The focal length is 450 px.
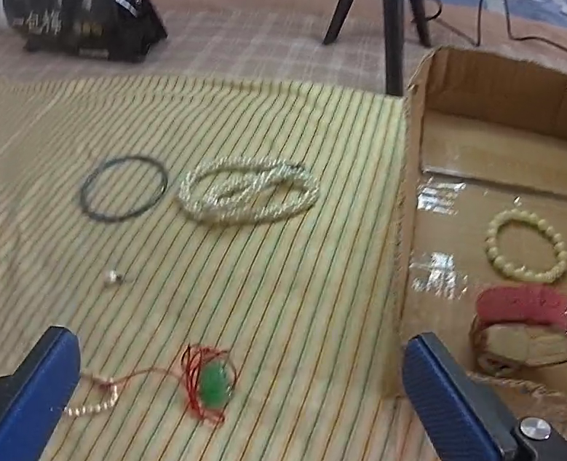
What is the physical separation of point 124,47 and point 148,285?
30.3 cm

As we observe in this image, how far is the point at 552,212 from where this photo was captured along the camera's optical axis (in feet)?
0.920

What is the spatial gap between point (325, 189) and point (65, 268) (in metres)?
0.187

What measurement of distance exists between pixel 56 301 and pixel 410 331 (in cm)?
21.6

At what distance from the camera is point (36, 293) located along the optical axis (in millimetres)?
263

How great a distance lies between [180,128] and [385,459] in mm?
294

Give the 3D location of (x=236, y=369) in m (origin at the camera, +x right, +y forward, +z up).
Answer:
(-0.024, 0.229, -0.074)

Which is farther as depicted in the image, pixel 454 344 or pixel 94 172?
pixel 94 172

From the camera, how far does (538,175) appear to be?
0.992 ft

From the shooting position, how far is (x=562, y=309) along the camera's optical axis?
17.3 centimetres

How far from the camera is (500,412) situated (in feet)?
0.256

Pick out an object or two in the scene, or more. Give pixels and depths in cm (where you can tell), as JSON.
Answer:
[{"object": "pendant", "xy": [212, 383], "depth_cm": 22.3}, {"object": "bead bracelet", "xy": [524, 247]}, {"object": "red strap", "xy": [528, 308], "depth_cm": 17.4}]

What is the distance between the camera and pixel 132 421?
8.30 inches

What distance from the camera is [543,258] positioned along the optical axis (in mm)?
258

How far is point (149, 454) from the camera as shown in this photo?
0.199 m

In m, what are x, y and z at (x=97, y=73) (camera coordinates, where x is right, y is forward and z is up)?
(-0.203, 0.443, 0.173)

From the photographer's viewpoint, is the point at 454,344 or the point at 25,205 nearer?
the point at 454,344

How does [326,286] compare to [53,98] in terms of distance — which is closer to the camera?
[326,286]
